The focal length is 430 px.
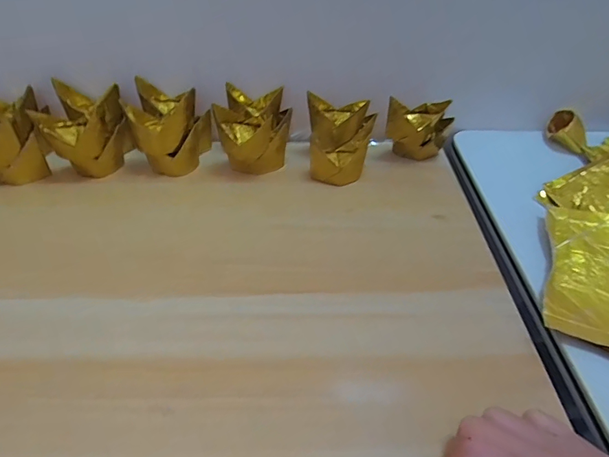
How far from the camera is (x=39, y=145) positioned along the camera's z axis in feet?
1.290

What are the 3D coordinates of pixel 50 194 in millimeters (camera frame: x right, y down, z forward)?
(-237, -32, 404)

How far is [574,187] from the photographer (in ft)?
1.287

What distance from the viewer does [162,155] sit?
40.1 centimetres

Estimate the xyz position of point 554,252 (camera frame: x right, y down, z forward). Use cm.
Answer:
(19.3, 1.9, 33.3)

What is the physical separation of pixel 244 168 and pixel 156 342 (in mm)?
195

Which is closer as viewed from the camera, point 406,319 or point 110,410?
point 110,410

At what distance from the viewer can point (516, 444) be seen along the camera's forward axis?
8.48 inches

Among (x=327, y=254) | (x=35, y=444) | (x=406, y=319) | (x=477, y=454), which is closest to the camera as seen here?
(x=477, y=454)

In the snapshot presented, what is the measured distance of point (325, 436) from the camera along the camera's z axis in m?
0.251

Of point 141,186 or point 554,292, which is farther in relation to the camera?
point 141,186

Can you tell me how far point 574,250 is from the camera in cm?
33.6

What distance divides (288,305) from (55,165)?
0.937ft

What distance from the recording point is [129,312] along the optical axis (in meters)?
0.300

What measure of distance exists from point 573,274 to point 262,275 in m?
0.233

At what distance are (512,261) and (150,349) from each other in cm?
28.0

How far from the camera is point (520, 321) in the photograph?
0.310 meters

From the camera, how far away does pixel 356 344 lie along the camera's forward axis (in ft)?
0.942

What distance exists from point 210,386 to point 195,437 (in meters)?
0.030

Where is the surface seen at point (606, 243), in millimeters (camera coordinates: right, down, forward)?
(236, 11, 338)

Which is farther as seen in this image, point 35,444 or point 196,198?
point 196,198

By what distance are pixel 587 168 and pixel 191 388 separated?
1.264 ft

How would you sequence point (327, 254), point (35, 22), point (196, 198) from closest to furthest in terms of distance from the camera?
point (327, 254)
point (196, 198)
point (35, 22)
